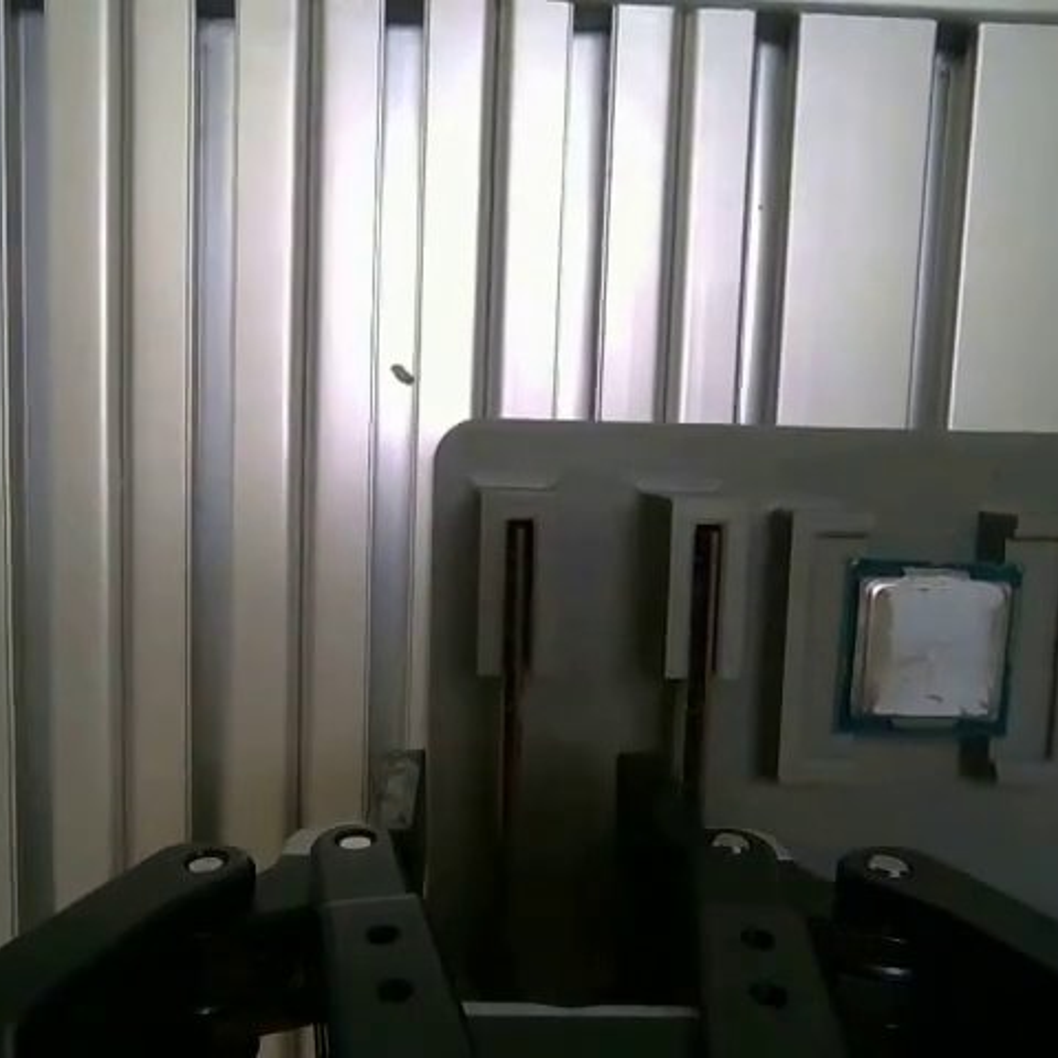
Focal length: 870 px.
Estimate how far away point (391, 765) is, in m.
0.153
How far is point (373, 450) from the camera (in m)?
0.191
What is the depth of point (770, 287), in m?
0.190
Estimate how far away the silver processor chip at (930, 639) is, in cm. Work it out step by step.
Actual span ≈ 3.1 cm
Endpoints: (923, 719), (938, 570)
Apparent span = √((938 - 923)² + (719 - 570)²) = 150 px
Depth = focal length × actual span / apparent span = 870 × 3.1 / 150 = 18.0 cm
